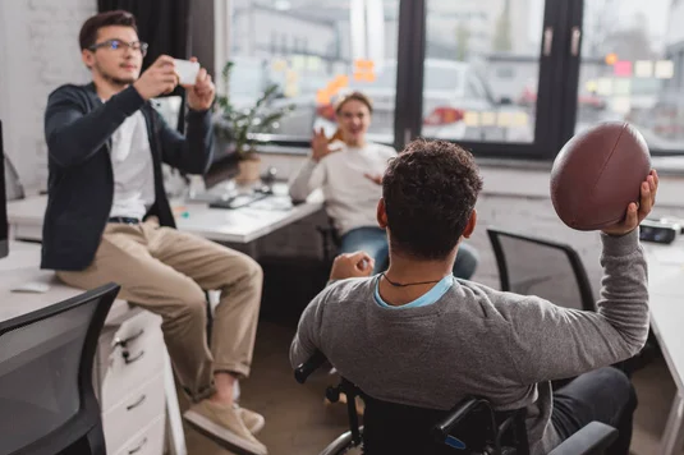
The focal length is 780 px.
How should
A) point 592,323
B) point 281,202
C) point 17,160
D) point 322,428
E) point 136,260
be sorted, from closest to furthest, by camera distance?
point 592,323
point 136,260
point 322,428
point 281,202
point 17,160

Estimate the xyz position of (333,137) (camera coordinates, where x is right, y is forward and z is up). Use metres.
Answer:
(-0.04, 3.55, 0.41)

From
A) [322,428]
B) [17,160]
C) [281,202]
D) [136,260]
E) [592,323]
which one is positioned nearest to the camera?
[592,323]

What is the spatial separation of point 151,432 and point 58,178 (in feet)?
2.67

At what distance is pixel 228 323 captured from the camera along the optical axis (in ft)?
8.09

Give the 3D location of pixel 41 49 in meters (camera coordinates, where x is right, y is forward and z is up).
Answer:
(-1.55, 4.05, 0.92)

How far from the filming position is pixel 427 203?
48.5 inches

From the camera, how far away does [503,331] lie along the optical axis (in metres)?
1.20

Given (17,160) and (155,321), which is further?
(17,160)

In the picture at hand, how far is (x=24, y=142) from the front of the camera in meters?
4.11

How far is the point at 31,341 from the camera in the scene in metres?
1.55

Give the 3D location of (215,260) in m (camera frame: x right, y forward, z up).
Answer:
(-0.42, 2.58, -0.11)

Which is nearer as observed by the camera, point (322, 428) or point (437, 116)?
point (322, 428)

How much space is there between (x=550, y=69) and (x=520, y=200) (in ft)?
2.14

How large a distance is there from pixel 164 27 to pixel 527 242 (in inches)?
95.1

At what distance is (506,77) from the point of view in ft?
12.7

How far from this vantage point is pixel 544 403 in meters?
1.39

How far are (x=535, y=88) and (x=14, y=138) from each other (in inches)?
105

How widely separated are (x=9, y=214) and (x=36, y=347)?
144 cm

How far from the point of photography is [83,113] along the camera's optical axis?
7.77ft

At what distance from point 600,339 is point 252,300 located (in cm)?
149

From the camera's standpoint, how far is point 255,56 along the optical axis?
4211 mm

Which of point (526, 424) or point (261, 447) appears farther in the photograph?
point (261, 447)
